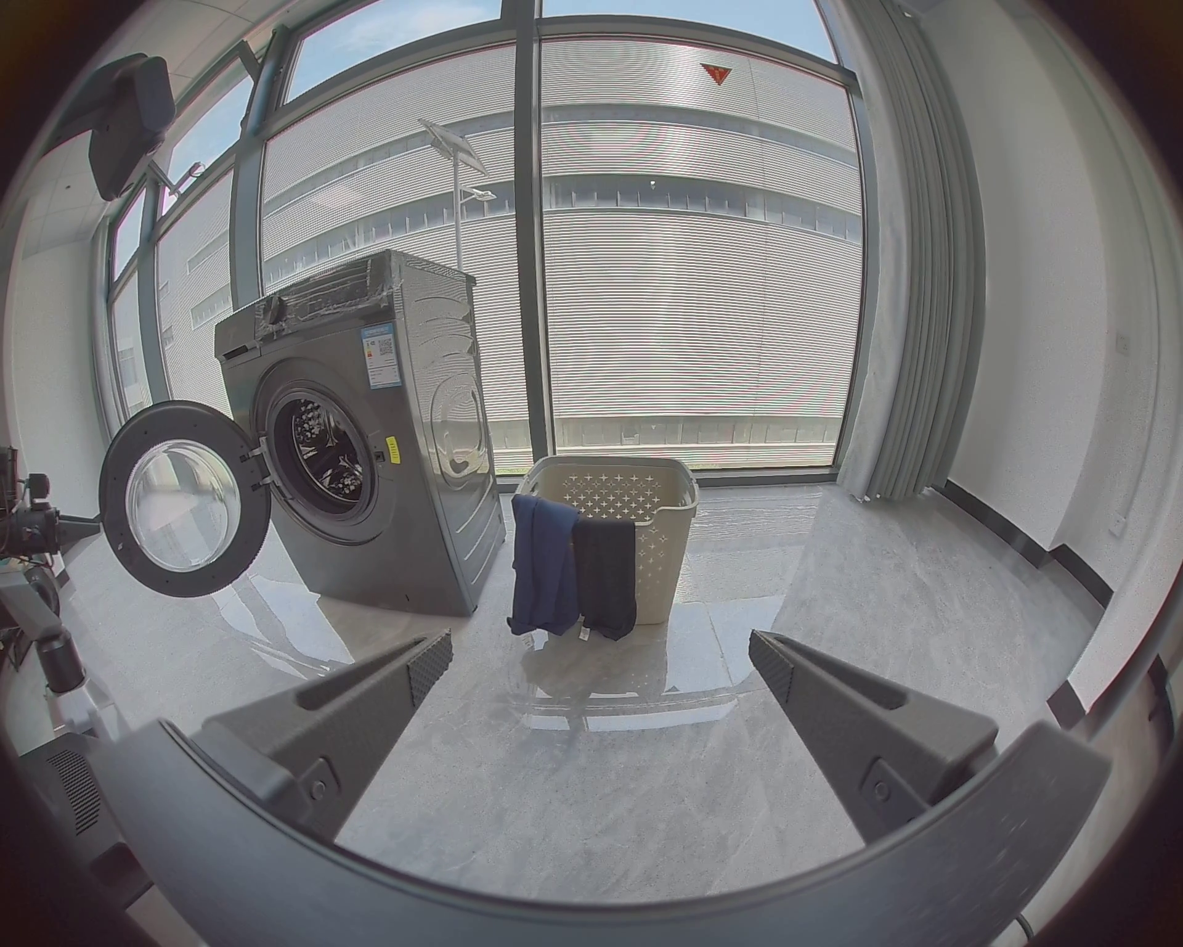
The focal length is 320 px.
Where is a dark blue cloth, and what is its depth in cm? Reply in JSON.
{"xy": [544, 557], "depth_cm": 59.3}
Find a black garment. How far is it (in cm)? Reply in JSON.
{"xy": [605, 544], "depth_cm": 60.6}
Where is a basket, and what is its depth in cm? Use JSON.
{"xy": [650, 491], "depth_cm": 83.9}
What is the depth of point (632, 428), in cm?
137.7
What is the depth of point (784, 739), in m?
0.444
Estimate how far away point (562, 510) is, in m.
0.601
